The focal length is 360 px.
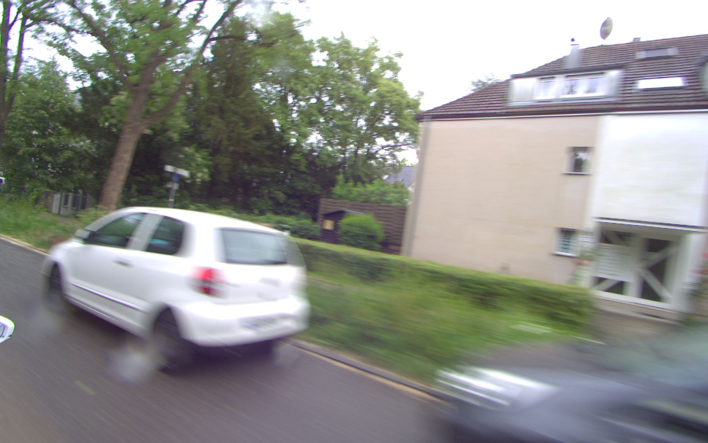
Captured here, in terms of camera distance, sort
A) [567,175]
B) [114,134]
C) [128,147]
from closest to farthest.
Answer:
[128,147], [567,175], [114,134]

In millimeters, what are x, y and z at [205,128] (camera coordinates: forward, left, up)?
(17926, 7395, 4861)

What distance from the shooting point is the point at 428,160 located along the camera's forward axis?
14.9 metres

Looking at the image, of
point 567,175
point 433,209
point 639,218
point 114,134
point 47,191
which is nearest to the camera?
point 639,218

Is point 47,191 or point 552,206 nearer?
point 552,206

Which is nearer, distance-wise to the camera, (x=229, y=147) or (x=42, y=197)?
(x=229, y=147)

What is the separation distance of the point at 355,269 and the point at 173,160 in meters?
12.4

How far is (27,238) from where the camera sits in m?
10.7

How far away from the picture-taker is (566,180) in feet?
39.8

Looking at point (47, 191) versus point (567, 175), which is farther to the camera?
point (47, 191)

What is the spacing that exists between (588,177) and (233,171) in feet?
54.3

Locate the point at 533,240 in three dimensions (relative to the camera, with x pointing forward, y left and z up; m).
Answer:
(12.58, -6.15, -0.29)

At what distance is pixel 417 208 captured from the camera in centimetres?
1496

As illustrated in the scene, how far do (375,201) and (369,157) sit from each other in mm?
9403

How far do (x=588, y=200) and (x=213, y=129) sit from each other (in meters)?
16.6

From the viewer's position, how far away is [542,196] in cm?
1252

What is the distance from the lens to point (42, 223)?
12.8 metres

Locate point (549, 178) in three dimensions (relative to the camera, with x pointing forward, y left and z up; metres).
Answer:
(12.44, -6.64, 1.73)

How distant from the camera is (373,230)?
1431 cm

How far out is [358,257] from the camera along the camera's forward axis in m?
10.1

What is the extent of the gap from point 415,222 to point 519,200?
3999mm

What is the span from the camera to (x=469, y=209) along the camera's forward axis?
45.4 feet

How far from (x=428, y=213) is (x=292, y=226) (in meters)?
6.81
